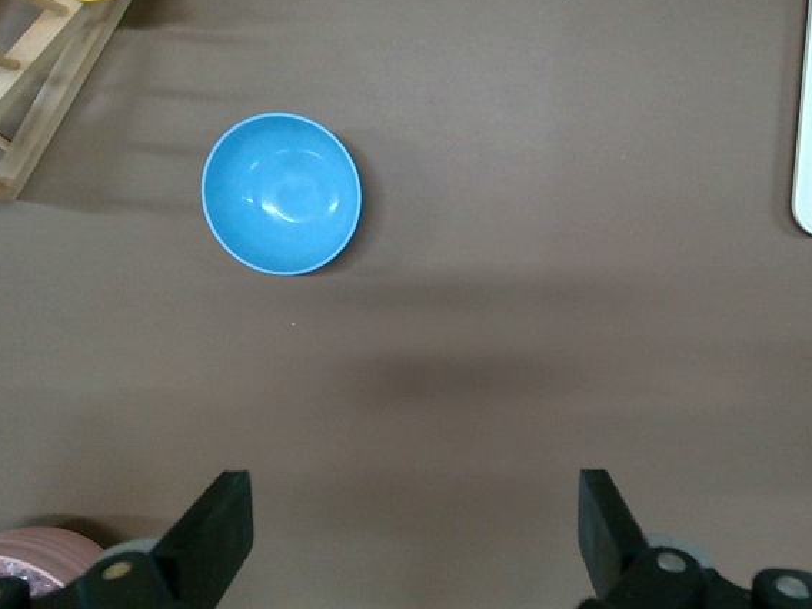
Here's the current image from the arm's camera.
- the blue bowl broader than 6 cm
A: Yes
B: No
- A
